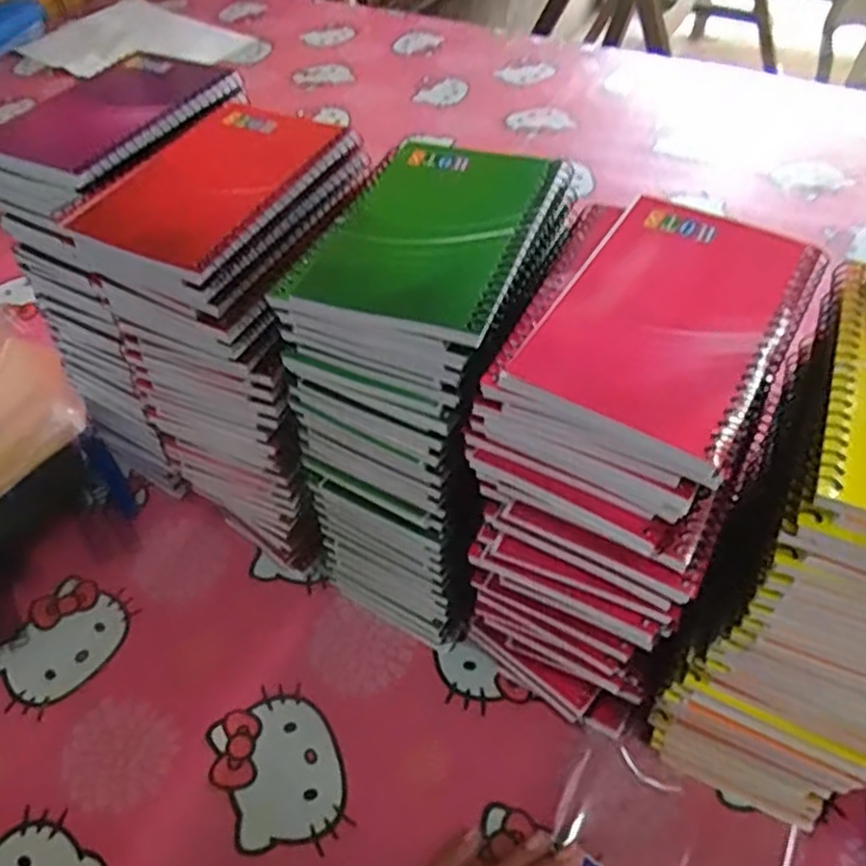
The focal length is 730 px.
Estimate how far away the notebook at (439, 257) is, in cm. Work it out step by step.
Opposite edges: (272, 306), (570, 169)
Actual size ≈ 14.6 cm
Apparent size = √((570 - 272)² + (306 - 169)²) = 328 px
Distance = focal length · actual size / apparent size = 730 · 14.6 / 328 = 32.5 cm
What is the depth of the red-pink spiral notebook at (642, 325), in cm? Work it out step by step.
Opposite edges: (720, 216), (600, 444)
Actual size ≈ 10.1 cm
Apparent size = √((720 - 600)² + (444 - 216)²) = 258 px
Distance = focal length · actual size / apparent size = 730 · 10.1 / 258 = 28.6 cm
